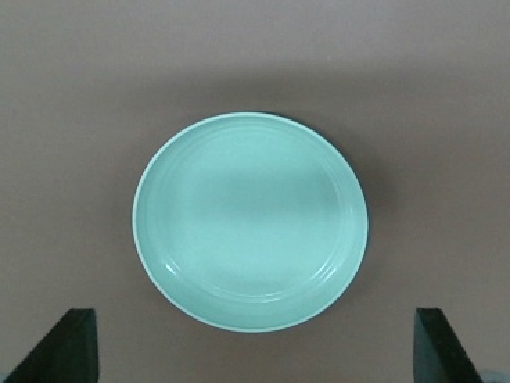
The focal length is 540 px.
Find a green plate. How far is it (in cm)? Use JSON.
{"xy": [251, 211], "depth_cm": 46.6}
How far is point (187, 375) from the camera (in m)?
0.506
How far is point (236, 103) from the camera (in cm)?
45.3
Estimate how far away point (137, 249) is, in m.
0.448
